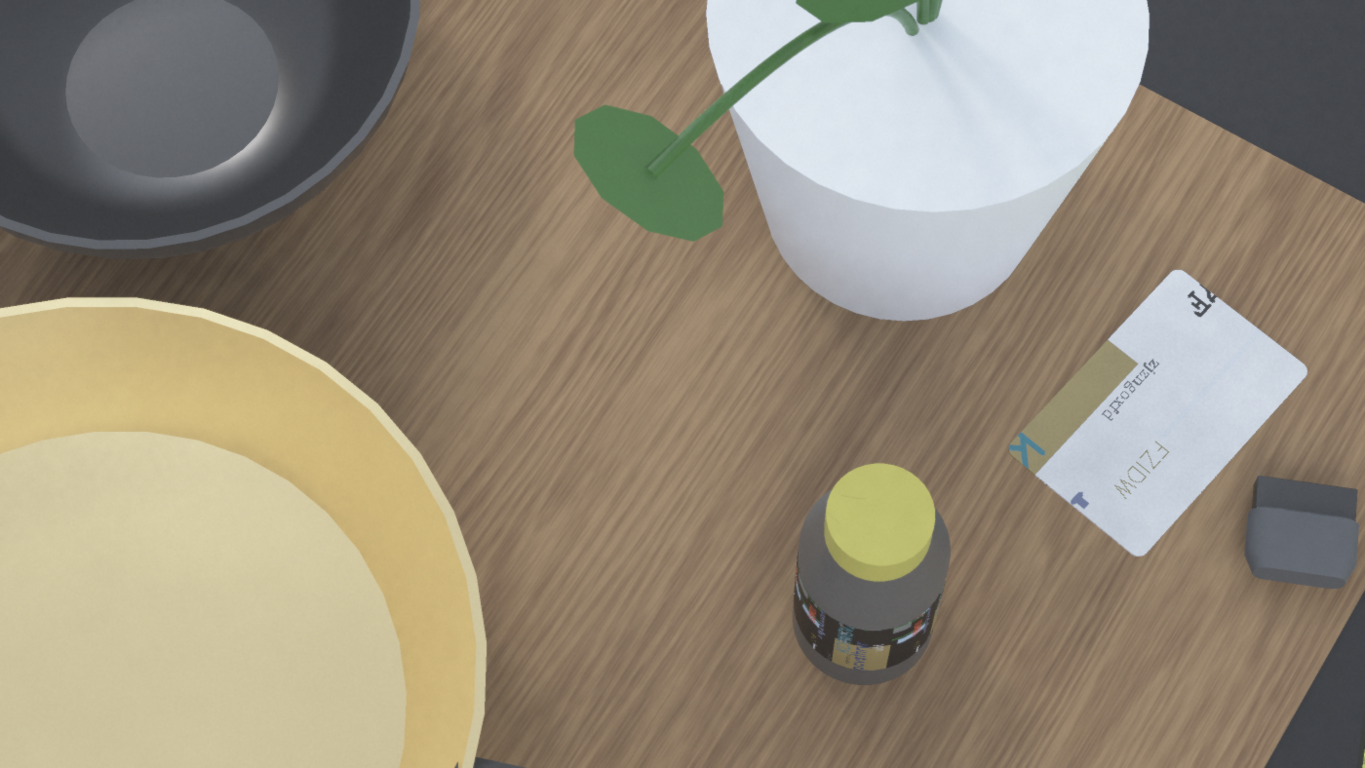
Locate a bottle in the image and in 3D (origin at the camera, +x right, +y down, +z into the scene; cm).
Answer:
[870,575], at (5.2, 5.3, 75.7)

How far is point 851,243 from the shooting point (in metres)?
0.807

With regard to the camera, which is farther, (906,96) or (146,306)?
(146,306)

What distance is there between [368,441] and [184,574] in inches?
2.88

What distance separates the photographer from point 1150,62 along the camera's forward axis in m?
0.915

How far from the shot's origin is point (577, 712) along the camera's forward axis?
0.825 m

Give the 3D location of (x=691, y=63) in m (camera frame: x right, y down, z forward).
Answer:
(0.003, -0.106, 0.914)

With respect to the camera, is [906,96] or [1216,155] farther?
[1216,155]

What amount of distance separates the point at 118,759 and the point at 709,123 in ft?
0.906

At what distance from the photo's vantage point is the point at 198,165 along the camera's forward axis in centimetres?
89.5

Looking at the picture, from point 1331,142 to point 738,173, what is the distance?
0.195m

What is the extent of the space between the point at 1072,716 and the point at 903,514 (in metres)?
0.110

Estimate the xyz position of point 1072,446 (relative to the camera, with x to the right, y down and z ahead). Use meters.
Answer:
(0.122, 0.020, 0.858)

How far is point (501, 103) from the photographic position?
2.979ft

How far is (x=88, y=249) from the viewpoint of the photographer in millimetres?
828

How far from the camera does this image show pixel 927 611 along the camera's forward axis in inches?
30.86

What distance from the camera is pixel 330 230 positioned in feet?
2.919

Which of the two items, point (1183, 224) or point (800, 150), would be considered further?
point (1183, 224)
